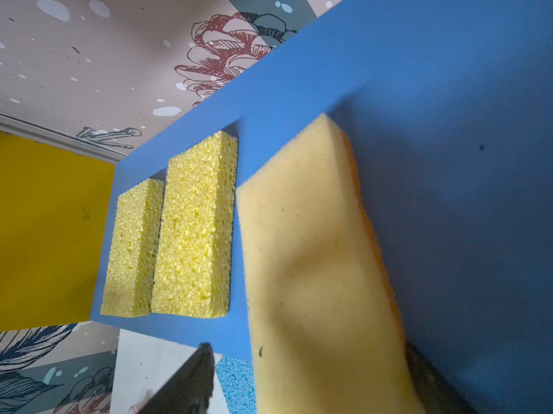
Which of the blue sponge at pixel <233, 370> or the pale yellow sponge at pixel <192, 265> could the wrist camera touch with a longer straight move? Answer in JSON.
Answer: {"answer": "the blue sponge"}
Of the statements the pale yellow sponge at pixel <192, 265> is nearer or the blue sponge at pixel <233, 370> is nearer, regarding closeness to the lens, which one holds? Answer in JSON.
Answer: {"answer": "the pale yellow sponge is nearer"}
